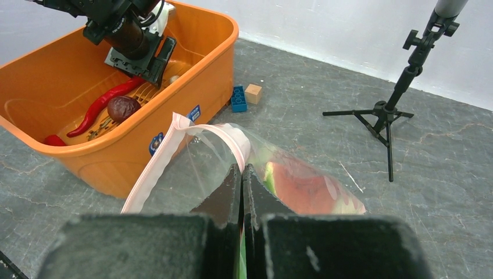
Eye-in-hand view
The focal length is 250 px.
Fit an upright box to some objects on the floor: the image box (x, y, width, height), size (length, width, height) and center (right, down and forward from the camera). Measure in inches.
wooden block: [245, 84, 17, 21], [1.3, 1.2, 1.2], [0.6, -3.8, 21.9] in

